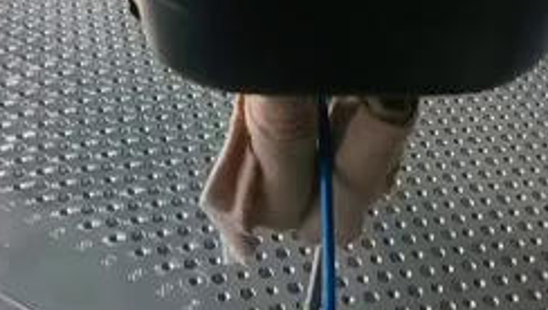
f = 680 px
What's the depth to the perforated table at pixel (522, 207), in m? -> 0.475 m
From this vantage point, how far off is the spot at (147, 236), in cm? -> 41.7 cm
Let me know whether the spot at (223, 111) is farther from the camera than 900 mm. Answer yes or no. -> no
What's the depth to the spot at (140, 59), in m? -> 0.589 m
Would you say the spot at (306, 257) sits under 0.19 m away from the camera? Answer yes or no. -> no
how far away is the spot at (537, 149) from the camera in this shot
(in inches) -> 21.1 in
